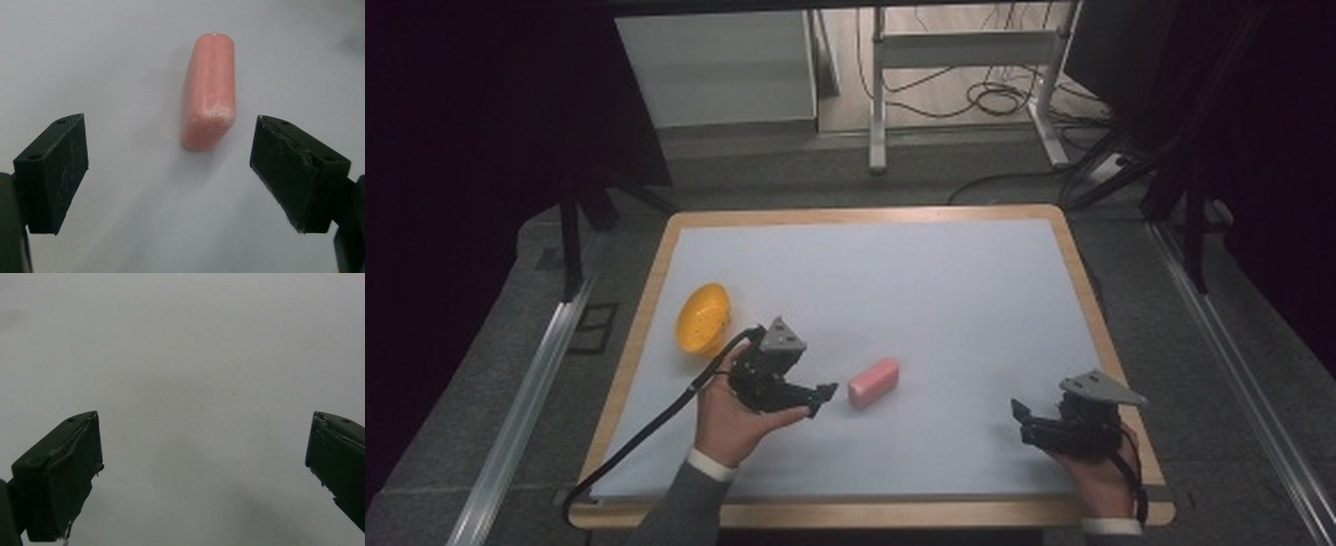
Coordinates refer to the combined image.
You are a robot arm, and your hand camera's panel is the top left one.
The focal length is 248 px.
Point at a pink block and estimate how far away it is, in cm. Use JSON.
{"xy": [209, 92], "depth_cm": 15.9}
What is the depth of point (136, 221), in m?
0.175
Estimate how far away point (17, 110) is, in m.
0.208
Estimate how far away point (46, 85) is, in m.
0.219
